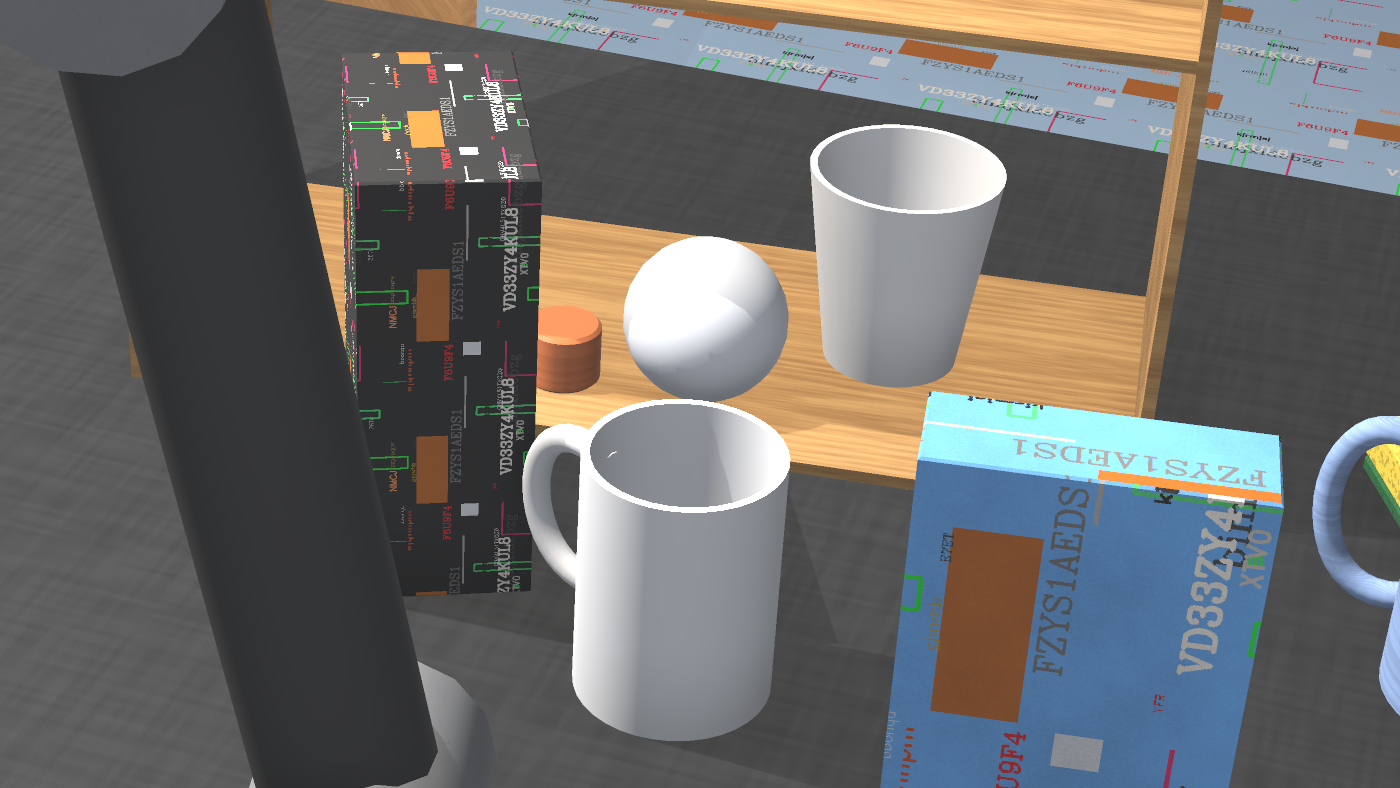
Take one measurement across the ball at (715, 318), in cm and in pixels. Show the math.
Real span ≈ 6.5 cm
Edge pixels: (624, 310), (787, 326)
Span in the image = sqrt((787 - 624)^2 + (326 - 310)^2) = 164 px
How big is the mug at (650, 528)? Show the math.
Real span ≈ 11.5 cm
Edge pixels: (633, 734), (662, 400)
Span in the image = sqrt((662 - 633)^2 + (734 - 400)^2) = 335 px
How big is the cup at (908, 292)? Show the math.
Real span ≈ 11.0 cm
Edge pixels: (908, 125), (908, 386)
Span in the image = 386 - 125 = 261 px
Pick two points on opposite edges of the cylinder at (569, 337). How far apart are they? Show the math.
Real span ≈ 3.6 cm
Edge pixels: (568, 392), (570, 306)
Span in the image = sqrt((570 - 568)^2 + (392 - 306)^2) = 86 px
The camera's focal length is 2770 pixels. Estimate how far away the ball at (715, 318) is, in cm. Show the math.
Depth = focal length * real span / span in the image = 2770 * 6.5 / 164 = 109.8 cm
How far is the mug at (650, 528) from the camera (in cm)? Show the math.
Depth = focal length * real span / span in the image = 2770 * 11.5 / 335 = 95.1 cm
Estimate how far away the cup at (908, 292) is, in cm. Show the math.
Depth = focal length * real span / span in the image = 2770 * 11.0 / 261 = 116.7 cm
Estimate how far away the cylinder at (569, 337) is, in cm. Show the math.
Depth = focal length * real span / span in the image = 2770 * 3.6 / 86 = 116.0 cm
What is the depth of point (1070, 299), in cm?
121.8
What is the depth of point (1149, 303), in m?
1.154
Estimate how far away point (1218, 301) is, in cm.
123.5
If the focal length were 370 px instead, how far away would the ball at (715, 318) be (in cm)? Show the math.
Depth = focal length * real span / span in the image = 370 * 6.5 / 164 = 14.7 cm
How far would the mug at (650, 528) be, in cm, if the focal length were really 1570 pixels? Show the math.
Depth = focal length * real span / span in the image = 1570 * 11.5 / 335 = 53.9 cm
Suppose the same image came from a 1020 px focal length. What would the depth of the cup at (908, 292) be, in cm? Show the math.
Depth = focal length * real span / span in the image = 1020 * 11.0 / 261 = 43.0 cm
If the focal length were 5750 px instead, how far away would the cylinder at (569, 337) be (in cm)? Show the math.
Depth = focal length * real span / span in the image = 5750 * 3.6 / 86 = 240.7 cm
